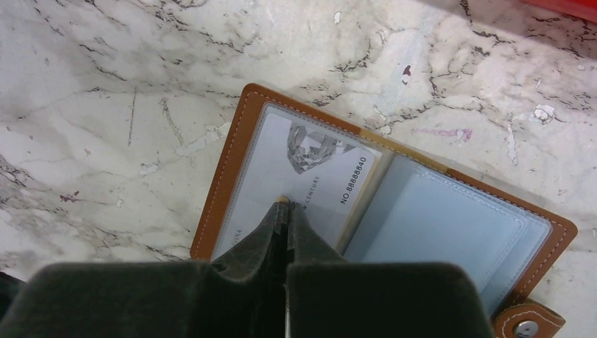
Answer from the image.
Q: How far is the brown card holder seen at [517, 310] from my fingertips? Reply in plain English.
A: My estimate: 117 mm.
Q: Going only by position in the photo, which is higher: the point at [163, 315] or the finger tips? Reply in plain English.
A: In the photo, the finger tips appear higher than the point at [163, 315].
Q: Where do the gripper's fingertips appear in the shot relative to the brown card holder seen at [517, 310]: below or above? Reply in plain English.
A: The gripper's fingertips appear above the brown card holder seen at [517, 310] in the shot.
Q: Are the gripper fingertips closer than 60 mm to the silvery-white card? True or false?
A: True.
